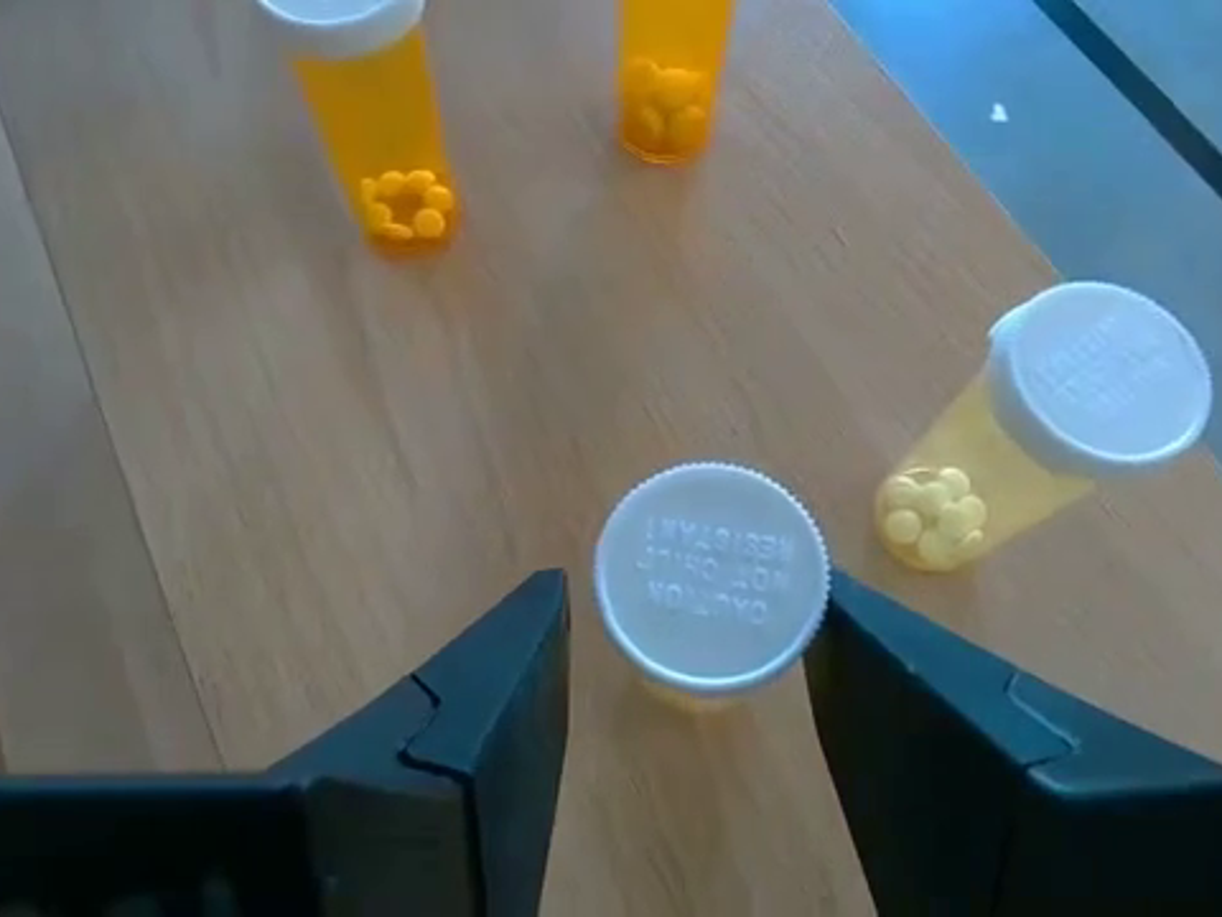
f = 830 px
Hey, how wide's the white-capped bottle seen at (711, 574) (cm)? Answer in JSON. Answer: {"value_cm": 2.6}
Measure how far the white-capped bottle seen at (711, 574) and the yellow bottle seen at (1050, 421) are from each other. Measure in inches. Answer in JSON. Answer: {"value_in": 1.8}
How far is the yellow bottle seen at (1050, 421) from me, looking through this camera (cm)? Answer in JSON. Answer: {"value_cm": 10.0}
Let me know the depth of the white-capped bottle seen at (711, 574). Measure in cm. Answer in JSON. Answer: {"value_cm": 9.1}
